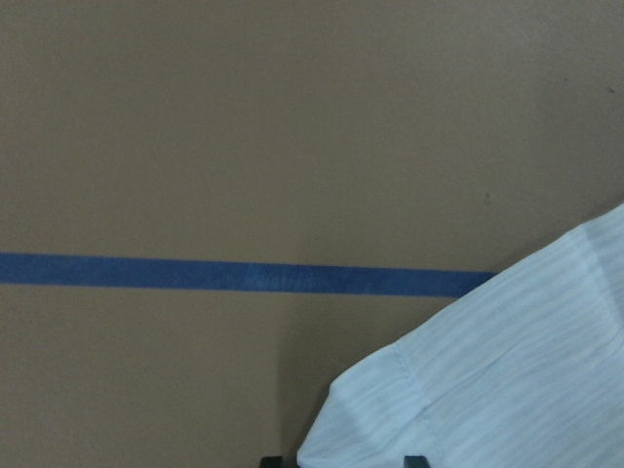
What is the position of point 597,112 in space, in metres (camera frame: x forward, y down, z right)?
(0.181, -0.050, 0.114)

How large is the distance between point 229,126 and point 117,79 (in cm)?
4.1

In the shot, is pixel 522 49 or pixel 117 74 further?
pixel 522 49

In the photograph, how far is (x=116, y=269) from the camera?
15.2cm

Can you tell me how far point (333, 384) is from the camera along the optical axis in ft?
0.518

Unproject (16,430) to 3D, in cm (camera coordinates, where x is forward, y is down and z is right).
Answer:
(14.6, 6.3, -9.6)

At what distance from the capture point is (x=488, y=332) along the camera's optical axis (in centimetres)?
16.8

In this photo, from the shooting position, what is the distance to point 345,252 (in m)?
0.164

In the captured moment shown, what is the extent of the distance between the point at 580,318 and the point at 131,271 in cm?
16.6

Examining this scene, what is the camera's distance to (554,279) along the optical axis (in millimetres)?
173

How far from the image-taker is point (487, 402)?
0.166m

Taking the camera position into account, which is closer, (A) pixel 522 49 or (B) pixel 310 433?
(B) pixel 310 433

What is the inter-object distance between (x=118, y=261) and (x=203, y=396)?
54mm

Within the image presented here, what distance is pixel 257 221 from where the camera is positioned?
16.0 centimetres

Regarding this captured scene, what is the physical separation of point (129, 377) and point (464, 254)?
127 mm

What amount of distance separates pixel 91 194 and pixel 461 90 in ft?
0.457

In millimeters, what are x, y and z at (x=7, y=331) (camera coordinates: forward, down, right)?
(147, 31, -99)

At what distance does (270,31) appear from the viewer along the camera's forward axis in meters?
0.163

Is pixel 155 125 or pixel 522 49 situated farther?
pixel 522 49

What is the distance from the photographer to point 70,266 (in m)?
0.150

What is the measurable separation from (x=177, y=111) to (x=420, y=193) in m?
0.092
